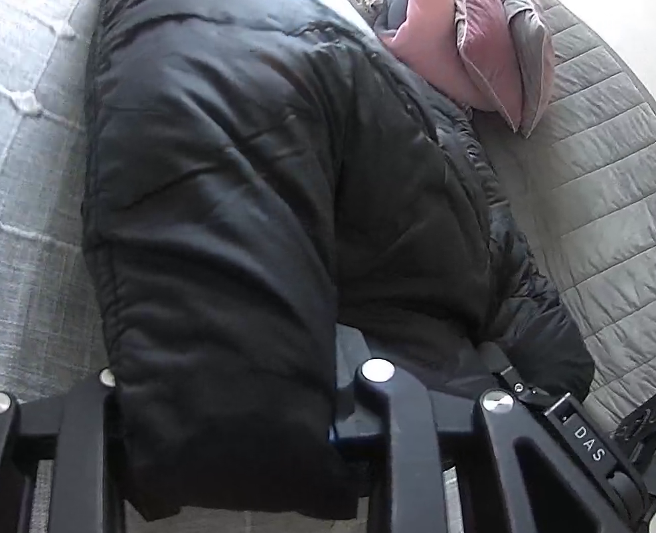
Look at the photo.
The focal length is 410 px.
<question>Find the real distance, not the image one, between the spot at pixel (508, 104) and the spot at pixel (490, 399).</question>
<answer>roughly 1185 mm</answer>
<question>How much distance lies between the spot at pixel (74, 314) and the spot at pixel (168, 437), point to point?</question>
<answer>roughly 107 mm</answer>
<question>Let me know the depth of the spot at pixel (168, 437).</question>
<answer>roughly 72 mm</answer>
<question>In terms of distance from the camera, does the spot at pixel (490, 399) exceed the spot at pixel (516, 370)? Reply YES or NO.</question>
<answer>NO</answer>
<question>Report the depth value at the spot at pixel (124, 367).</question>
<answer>roughly 77 mm</answer>
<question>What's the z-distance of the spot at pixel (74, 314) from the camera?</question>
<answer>roughly 148 mm</answer>
